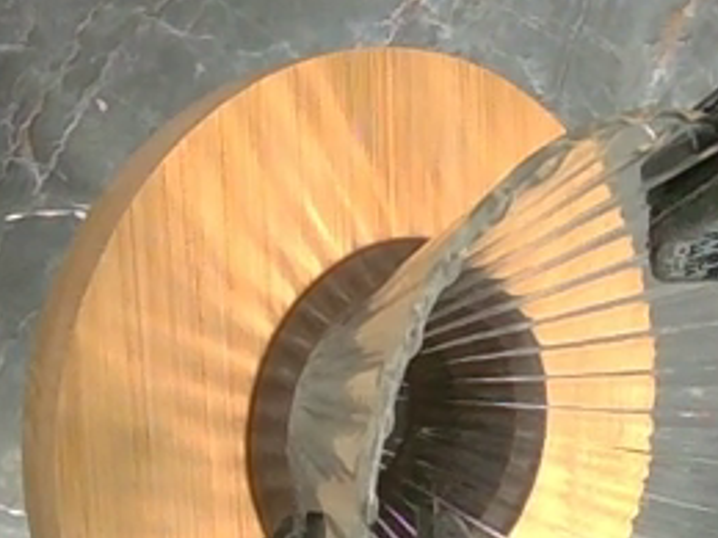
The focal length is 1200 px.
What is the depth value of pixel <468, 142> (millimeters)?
195

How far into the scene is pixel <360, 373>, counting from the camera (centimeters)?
15.9

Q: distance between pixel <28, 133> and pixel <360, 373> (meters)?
0.170

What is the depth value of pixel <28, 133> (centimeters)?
30.1

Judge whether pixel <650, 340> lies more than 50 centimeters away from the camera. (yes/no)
No.

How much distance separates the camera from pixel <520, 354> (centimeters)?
20.4

